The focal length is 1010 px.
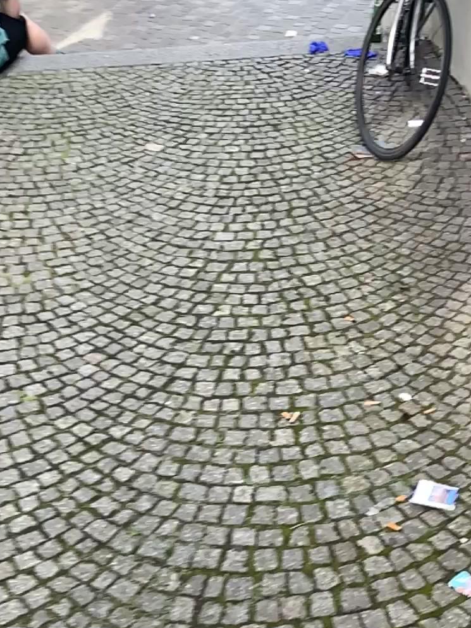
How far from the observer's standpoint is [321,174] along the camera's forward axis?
13.0 feet

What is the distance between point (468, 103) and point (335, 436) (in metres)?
2.27

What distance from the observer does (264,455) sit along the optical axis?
251 centimetres

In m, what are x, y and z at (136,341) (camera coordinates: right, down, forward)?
(-0.29, 0.08, 3.01)

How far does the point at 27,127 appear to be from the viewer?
15.1 feet

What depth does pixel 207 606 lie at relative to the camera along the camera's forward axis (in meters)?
2.09

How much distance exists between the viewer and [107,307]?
3180 millimetres

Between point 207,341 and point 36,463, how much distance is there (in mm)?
683

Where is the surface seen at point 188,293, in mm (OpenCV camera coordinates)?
(-149, -65, 3238)

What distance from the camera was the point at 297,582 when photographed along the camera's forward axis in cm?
213

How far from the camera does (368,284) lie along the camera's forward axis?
3.21 m

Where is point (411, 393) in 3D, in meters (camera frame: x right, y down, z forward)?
(0.47, 0.21, 2.68)

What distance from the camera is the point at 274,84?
4.85m

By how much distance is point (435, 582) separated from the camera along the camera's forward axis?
209 cm
